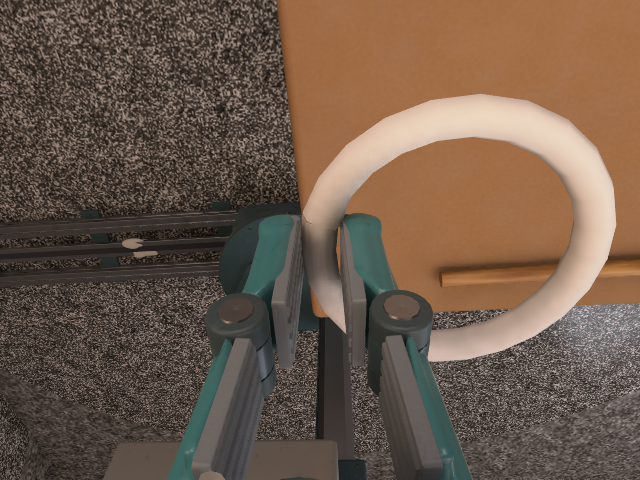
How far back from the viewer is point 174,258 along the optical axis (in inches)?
60.58

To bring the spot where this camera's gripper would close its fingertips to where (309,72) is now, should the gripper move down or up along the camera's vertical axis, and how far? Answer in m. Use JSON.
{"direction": "up", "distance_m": 0.186}

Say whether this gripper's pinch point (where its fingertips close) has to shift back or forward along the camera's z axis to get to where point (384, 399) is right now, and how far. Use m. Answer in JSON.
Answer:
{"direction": "back", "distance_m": 0.038}

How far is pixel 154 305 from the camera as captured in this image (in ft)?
5.444

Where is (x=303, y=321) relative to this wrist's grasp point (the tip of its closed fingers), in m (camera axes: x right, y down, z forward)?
(-0.052, 0.245, 1.207)

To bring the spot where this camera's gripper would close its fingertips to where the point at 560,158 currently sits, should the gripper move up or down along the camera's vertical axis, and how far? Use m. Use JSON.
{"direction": "up", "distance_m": 0.032}

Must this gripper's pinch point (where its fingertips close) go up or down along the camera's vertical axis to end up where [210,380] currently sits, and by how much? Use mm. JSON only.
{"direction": "down", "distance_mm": 19}

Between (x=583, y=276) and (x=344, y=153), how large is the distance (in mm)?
90

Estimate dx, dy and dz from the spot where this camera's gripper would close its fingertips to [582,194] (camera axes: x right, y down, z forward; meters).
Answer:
(0.077, -0.023, -0.009)

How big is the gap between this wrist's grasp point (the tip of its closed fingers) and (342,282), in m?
0.010

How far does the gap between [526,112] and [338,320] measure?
0.089 meters

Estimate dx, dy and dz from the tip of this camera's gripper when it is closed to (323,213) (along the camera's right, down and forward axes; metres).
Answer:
(0.001, -0.018, -0.004)

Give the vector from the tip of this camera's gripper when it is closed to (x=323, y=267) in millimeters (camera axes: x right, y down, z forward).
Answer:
(1, 0, 6)

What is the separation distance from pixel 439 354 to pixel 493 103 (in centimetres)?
9.3

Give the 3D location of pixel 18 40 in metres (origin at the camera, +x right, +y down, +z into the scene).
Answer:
(-0.817, -0.540, 1.164)

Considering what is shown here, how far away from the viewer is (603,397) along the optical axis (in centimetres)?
189.0

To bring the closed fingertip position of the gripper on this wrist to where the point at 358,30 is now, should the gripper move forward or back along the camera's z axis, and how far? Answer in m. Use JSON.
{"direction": "forward", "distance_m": 0.293}

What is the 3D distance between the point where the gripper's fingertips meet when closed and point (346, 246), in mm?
15

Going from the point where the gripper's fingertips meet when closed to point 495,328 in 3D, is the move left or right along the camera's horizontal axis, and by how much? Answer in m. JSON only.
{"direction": "right", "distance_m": 0.065}

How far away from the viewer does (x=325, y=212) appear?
13.1 cm
